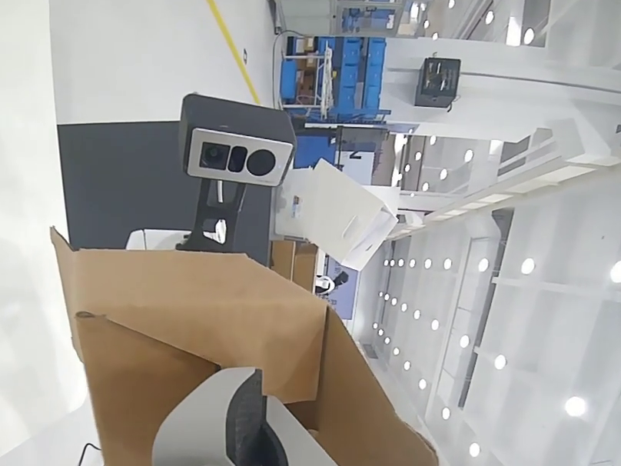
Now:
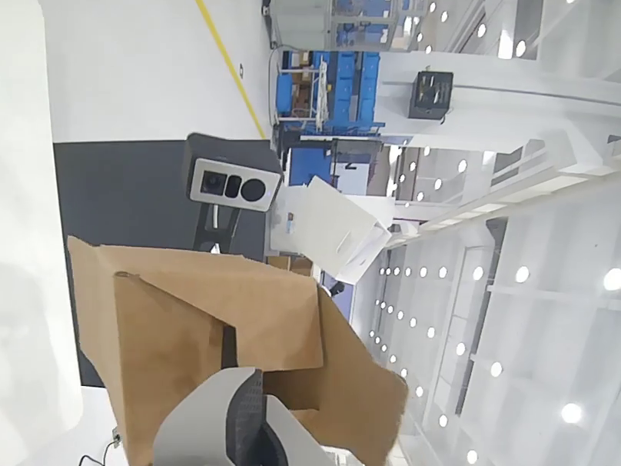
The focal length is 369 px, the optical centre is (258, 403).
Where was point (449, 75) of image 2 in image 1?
[456, 62]
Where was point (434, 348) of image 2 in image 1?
[438, 341]
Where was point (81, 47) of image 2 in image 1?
[82, 31]
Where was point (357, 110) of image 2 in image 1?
[363, 97]
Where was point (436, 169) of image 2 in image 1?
[442, 158]
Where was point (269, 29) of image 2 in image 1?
[273, 14]
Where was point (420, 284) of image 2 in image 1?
[424, 275]
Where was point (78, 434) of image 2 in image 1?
[81, 418]
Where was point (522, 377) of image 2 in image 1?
[526, 370]
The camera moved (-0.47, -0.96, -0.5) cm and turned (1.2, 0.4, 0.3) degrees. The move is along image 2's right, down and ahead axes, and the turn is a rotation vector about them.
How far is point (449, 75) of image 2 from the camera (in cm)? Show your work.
Same point in image 1: (456, 62)
Lens distortion: too large to triangulate
Depth ≈ 408.9 cm
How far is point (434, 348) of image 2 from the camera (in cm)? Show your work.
Same point in image 1: (438, 341)
Lens distortion: small
Without the rotation = (438, 341) rotated by (-1.2, -0.4, -0.3) degrees = (434, 348)
Parallax in x = 434 - 434 = 0 px, too small to triangulate
Depth ≈ 683.8 cm
